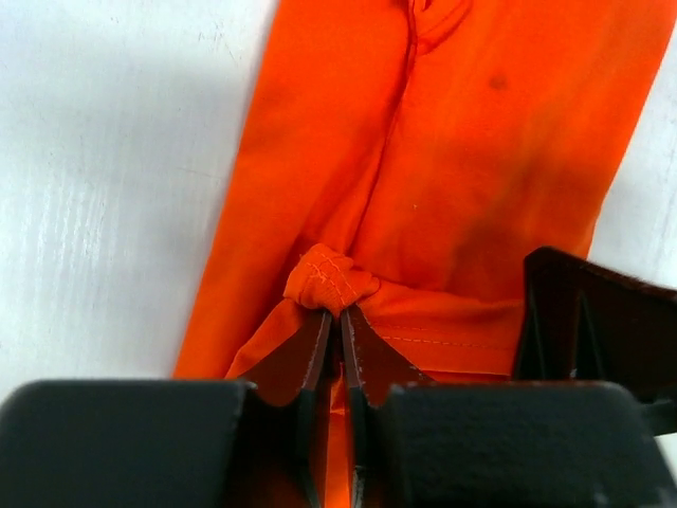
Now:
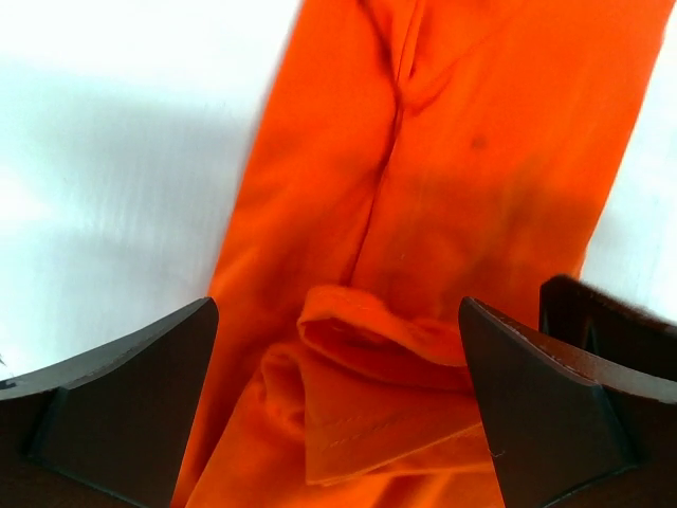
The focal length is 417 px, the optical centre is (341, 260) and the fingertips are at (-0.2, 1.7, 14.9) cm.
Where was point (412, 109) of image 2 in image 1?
[426, 44]
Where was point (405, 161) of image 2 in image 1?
[419, 102]
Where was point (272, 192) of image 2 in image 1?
[275, 143]
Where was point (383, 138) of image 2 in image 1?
[395, 76]
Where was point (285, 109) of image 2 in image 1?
[288, 47]
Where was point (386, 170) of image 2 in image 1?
[398, 112]
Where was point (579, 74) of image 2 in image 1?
[605, 6]
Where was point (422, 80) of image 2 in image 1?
[439, 10]
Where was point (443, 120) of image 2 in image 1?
[460, 56]
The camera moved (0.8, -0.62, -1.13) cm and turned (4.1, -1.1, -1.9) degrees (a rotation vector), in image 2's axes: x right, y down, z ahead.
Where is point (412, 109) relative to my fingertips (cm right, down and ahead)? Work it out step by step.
In image 1: (426, 44)
Lens distortion: small
Corrected for the turn = (426, 44) rotated by (-4.1, 1.1, 1.9) degrees = (438, 83)
Disparity in x = 438 - 412 = 26 px
Pixels from centre = 438 - 341 = 97 px
Depth = (focal length * move right - pixels from centre * move ahead) / disparity = (417 * 0.8 - 97 * (-1.13)) / 26 = (333.6 - (-109.61)) / 26 = 443.21 / 26 = 17.0 cm
Right of the camera = (x - centre x) * depth / focal length = (412 - 341) * 17.0 / 417 = 2.9 cm
Down from the camera = (y - centre y) * depth / focal length = (109 - 260) * 17.0 / 417 = -6.2 cm
From the fingertips = (right, down, depth) - fingertips = (2.9, -6.2, 17.0) - (-0.2, 1.7, 14.9) = (3.1, -7.9, 2.1) cm
Between the fingers? no
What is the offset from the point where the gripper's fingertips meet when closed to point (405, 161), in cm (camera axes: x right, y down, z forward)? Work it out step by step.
In image 1: (419, 102)
Lens distortion: small
Corrected for the turn = (419, 102) rotated by (-4.1, 1.1, 1.9) degrees = (430, 137)
Disparity in x = 430 - 405 = 25 px
Pixels from centre = 430 - 341 = 89 px
Depth = (focal length * move right - pixels from centre * move ahead) / disparity = (417 * 0.8 - 89 * (-1.13)) / 25 = (333.6 - (-100.57)) / 25 = 434.17 / 25 = 17.4 cm
Right of the camera = (x - centre x) * depth / focal length = (405 - 341) * 17.4 / 417 = 2.7 cm
Down from the camera = (y - centre y) * depth / focal length = (161 - 260) * 17.4 / 417 = -4.1 cm
From the fingertips = (right, down, depth) - fingertips = (2.7, -4.1, 17.4) - (-0.2, 1.7, 14.9) = (2.9, -5.8, 2.5) cm
Between the fingers? no
